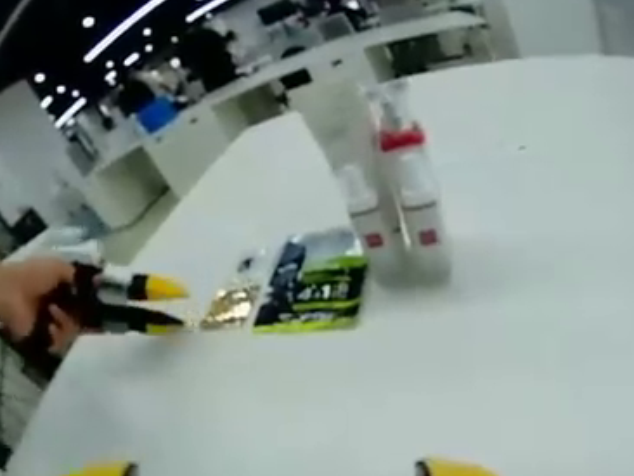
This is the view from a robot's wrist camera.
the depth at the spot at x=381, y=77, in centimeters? 229.7 centimeters.
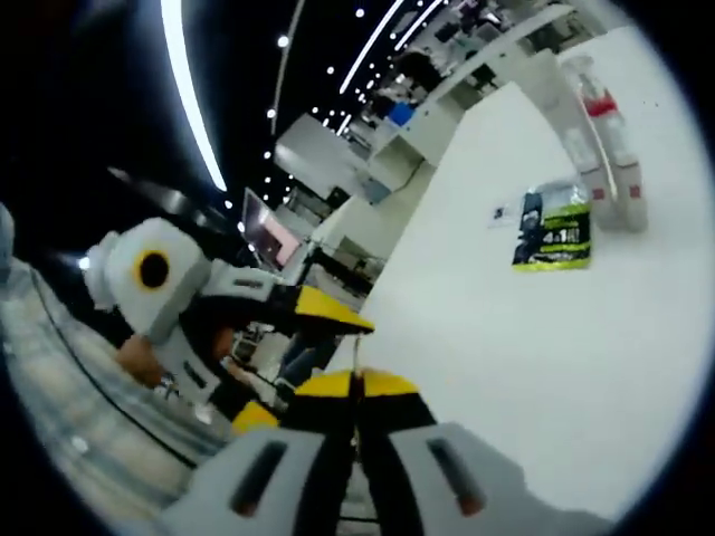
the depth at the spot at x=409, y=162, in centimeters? 350.3 centimeters.
